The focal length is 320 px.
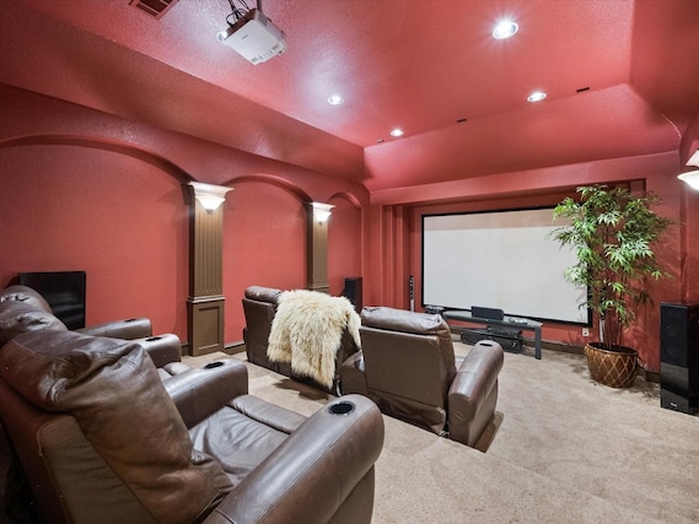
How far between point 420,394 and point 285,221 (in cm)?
361

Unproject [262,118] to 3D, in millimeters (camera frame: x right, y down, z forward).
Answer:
(-1054, -1748, 3902)

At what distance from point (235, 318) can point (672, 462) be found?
448cm

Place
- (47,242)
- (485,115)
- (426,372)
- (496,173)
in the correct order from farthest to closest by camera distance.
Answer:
(496,173), (485,115), (47,242), (426,372)

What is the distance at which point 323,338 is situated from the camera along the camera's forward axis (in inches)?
102

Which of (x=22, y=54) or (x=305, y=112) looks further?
(x=305, y=112)

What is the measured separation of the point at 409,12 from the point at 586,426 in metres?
3.50

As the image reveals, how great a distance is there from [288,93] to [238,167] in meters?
1.33

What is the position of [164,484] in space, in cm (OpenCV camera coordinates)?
(-44, 53, 77)

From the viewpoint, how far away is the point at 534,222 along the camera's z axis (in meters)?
4.80

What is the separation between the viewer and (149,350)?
252 cm

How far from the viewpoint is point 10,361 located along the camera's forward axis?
817mm

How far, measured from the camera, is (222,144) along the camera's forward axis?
4.12 metres

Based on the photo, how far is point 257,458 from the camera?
1.35 m

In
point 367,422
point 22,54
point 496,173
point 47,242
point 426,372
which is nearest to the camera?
point 367,422

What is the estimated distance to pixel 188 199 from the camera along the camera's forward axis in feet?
13.0

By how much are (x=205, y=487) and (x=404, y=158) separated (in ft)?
16.4

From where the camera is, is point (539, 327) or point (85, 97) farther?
point (539, 327)

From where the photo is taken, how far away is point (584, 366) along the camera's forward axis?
399cm

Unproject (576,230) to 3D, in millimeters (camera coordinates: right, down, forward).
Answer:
(2638, -369, 3632)

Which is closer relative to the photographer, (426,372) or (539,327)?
(426,372)

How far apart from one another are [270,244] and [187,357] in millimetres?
1893

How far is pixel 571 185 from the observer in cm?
426
